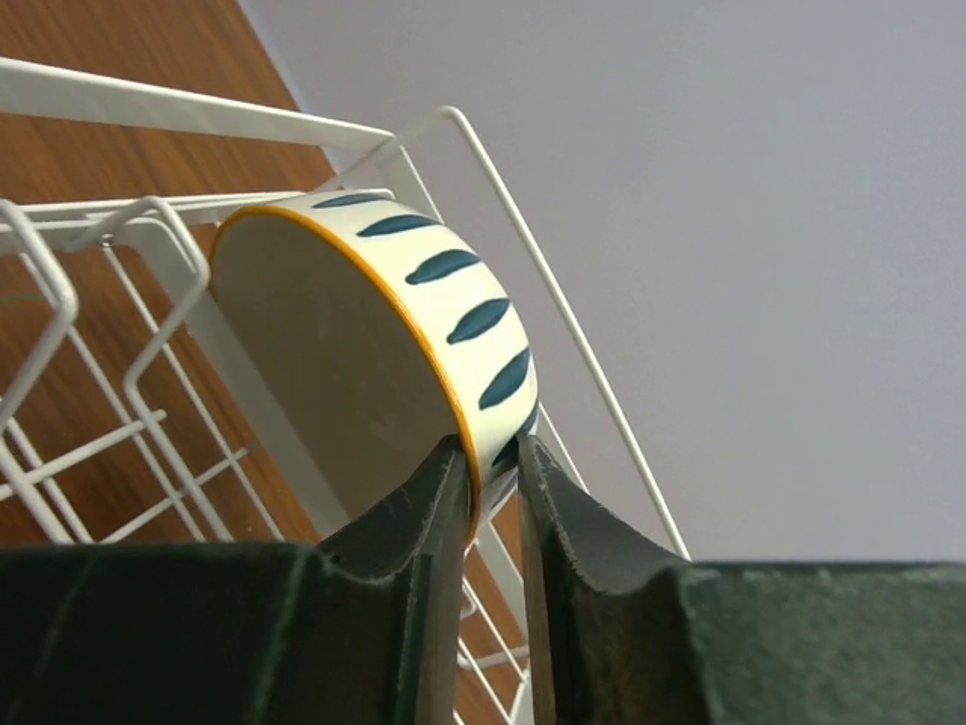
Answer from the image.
Operator: Lateral shift needed to align the end effector with the white bowl at (378, 328)?
Robot: I'd say 1.1 inches left.
Operator: How far in the gripper's pointing direction does the dish rack at (148, 225) lie beyond the fingertips?
Robot: Around 1.8 inches forward.
Operator: The dish rack at (148, 225), left or right of the fingertips, and how much?
Robot: It comes to 3.5 inches left.
Operator: How far off is the white bowl at (378, 328) from whoever took this picture?
Robot: Around 5.8 inches.
